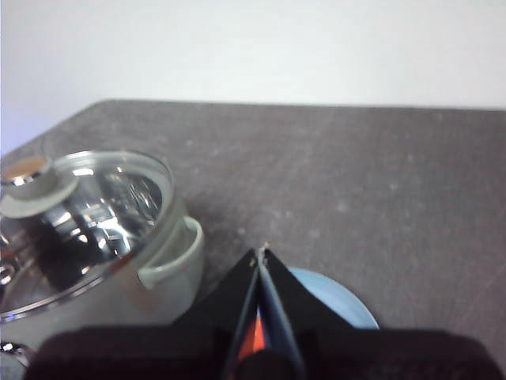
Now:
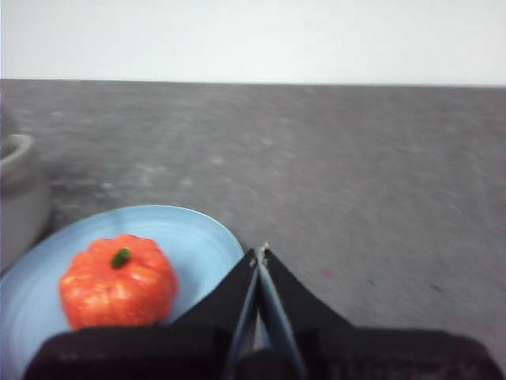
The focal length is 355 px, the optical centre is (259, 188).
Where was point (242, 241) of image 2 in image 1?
[375, 314]
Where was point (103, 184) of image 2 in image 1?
[238, 230]
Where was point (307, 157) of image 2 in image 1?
[440, 209]
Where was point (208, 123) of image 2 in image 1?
[328, 159]
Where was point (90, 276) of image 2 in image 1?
hidden
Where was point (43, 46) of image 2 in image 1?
[174, 73]
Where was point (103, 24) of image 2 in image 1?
[227, 52]
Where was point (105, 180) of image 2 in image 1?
[239, 224]
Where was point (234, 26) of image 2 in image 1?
[355, 50]
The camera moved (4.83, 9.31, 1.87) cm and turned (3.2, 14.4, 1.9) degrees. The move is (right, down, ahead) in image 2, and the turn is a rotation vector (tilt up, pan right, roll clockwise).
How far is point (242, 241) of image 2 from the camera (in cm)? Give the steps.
In image 1: (375, 314)
Lens distortion: small
With the camera's turn undone = (375, 314) rotated by (-3.2, -14.4, -1.9) degrees = (288, 328)
Disparity in y = 328 - 241 = 87 px
Pixels from centre = 328 - 188 = 140 px
Depth = (focal length * move down - pixels from centre * move ahead) / disparity = (355 * 9.31 - 140 * 1.87) / 87 = (3305.05 - 261.8) / 87 = 3043.25 / 87 = 35.0 cm
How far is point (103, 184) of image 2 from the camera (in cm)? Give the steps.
In image 1: (238, 230)
Lens distortion: small
With the camera's turn undone = (238, 230) rotated by (-3.2, -14.4, -1.9) degrees = (146, 255)
Disparity in y = 255 - 184 = 71 px
Pixels from centre = 255 - 188 = 67 px
Depth = (focal length * move down - pixels from centre * move ahead) / disparity = (355 * 9.31 - 67 * 1.87) / 71 = (3305.05 - 125.29) / 71 = 3179.76 / 71 = 44.8 cm
